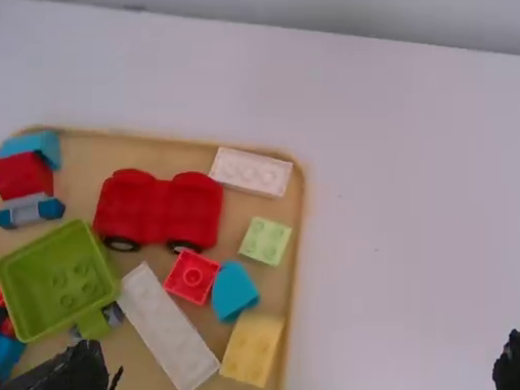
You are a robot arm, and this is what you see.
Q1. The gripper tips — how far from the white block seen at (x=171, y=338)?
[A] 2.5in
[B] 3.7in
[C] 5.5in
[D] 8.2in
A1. D

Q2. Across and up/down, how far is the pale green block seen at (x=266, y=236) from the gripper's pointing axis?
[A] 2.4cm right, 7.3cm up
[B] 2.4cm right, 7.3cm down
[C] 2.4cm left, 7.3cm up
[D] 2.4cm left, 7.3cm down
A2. D

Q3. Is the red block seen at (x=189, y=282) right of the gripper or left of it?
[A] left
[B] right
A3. A

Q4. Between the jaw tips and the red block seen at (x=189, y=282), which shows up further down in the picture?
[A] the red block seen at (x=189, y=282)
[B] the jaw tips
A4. B

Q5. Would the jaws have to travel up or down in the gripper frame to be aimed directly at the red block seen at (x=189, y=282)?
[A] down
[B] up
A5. A

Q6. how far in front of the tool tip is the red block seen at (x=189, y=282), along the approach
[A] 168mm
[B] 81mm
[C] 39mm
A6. A

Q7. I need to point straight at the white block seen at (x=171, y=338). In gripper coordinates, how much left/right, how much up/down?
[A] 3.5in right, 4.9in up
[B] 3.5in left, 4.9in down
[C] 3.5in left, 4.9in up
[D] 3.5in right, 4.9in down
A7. B

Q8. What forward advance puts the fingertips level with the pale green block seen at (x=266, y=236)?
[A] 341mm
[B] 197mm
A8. B

